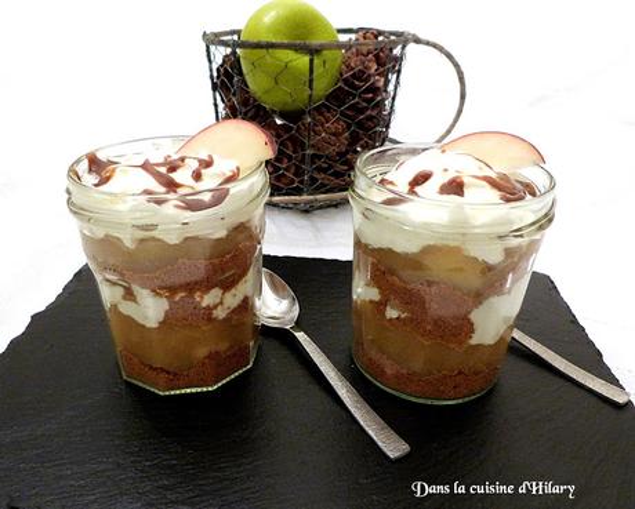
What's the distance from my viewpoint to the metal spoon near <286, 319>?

Depth: 48.2 cm.

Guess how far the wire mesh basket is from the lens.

60.3 cm.

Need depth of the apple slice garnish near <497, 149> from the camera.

It's about 44.4 cm away.

